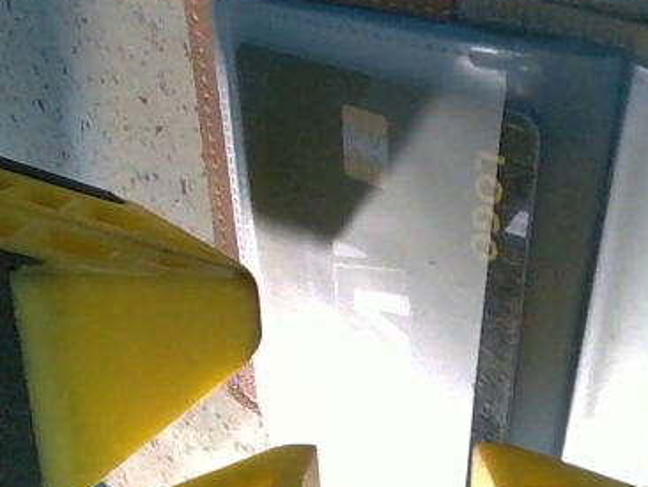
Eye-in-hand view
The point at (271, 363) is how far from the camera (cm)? Around 15 centimetres
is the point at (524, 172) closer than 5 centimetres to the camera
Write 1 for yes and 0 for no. 0
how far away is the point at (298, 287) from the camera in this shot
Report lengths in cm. Around 13 centimetres
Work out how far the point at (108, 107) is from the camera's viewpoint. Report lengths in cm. Around 18 centimetres
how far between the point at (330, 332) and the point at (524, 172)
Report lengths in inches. Around 2 inches
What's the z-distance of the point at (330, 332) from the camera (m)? Around 0.13 metres
